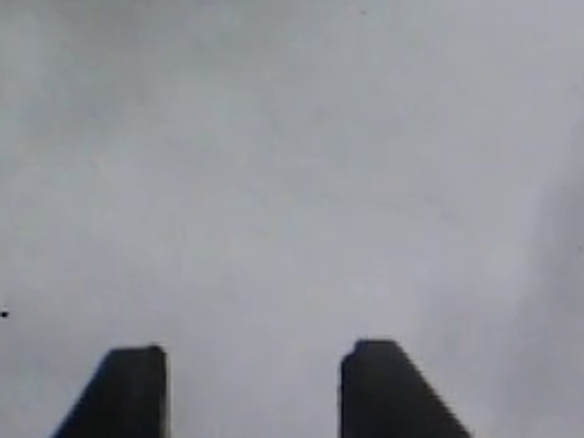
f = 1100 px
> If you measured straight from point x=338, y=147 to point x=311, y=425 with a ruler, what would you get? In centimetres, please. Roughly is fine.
The distance is about 8 cm.
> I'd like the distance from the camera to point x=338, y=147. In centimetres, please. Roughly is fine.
About 31 cm.
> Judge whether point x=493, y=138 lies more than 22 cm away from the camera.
yes
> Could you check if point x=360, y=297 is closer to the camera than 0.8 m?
yes
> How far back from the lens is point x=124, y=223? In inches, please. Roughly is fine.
Its depth is about 12 in.
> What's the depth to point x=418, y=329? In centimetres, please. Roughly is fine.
Somewhere near 31 cm.
